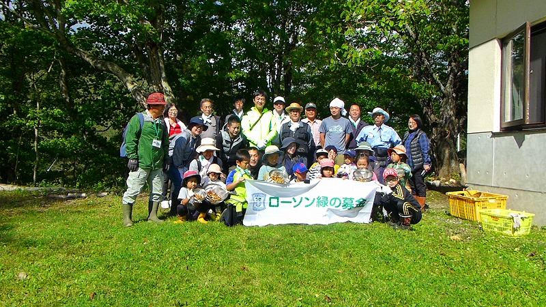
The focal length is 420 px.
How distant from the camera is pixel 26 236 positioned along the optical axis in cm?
597

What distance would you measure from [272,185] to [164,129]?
195 cm

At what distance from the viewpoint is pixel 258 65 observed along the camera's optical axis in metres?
14.8

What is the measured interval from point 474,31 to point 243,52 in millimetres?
7301

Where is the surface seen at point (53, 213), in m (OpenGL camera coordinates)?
(-4.15, -1.14, -7.94)

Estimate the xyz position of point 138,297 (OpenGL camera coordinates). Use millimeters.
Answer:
(-1218, -1311, -3814)

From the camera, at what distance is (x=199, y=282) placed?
163 inches

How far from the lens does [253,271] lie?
14.6 feet

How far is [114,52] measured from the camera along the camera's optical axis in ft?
48.6

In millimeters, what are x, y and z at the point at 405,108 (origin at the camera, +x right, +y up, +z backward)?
(5139, 1731, -16266)

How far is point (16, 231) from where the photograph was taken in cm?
634

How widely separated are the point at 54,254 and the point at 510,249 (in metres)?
5.68

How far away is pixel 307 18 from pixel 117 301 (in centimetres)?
1151

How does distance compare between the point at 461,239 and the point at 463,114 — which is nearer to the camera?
the point at 461,239

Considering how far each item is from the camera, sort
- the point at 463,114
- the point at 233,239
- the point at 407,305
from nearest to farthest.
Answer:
the point at 407,305 < the point at 233,239 < the point at 463,114

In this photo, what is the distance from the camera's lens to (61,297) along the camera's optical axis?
12.6 feet

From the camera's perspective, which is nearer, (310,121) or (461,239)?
(461,239)

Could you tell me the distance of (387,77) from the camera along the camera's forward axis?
13.2 m

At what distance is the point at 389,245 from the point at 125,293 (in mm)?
3237

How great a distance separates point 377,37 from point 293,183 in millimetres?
7541

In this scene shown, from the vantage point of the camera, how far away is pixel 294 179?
726cm

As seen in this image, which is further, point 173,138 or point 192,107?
point 192,107

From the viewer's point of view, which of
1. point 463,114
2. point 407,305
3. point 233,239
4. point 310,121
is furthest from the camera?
point 463,114
